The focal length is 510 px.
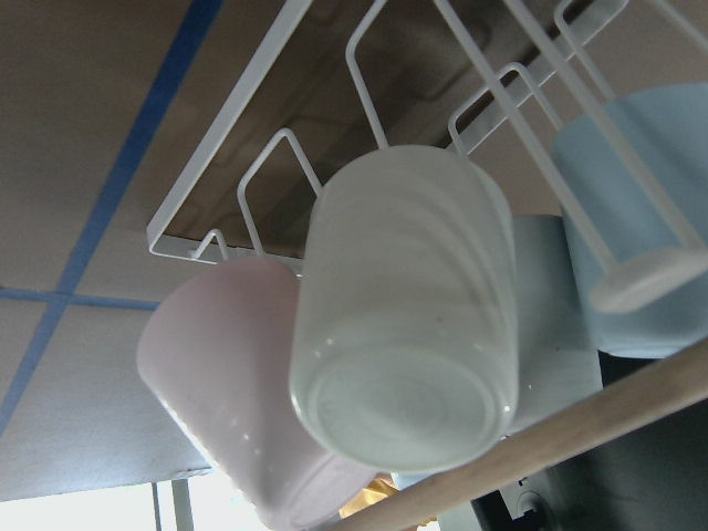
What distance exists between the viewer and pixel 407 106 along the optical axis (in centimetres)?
25.7

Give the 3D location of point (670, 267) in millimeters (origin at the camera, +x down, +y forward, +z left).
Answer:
(1, 91, -56)

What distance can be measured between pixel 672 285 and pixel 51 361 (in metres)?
0.37

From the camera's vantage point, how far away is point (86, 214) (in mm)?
252

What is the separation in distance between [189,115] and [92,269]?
119 millimetres

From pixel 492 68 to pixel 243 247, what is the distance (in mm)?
170

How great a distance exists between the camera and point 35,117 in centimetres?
20.3

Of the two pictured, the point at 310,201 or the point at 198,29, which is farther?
the point at 310,201

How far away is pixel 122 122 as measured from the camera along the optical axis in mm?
216

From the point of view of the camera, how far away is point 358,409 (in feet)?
0.41

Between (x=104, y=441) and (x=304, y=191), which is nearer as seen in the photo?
(x=304, y=191)

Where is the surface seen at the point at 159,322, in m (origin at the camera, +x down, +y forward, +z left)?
(0.022, 0.192, 0.073)

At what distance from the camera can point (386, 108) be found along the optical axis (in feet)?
0.83

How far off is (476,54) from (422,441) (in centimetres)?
11.4

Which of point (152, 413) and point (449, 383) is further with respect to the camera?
point (152, 413)

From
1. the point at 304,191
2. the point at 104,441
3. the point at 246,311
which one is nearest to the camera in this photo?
the point at 246,311

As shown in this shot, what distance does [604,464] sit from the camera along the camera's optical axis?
55.2 cm

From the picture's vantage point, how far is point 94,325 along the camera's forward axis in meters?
0.33

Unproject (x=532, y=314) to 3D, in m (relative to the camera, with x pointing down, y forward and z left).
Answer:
(0.020, 0.198, -0.069)

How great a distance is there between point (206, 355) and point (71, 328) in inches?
7.82

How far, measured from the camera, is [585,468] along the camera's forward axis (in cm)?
57.3

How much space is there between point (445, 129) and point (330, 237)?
0.16m

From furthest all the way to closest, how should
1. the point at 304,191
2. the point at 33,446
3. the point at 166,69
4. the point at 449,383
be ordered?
the point at 33,446, the point at 304,191, the point at 166,69, the point at 449,383
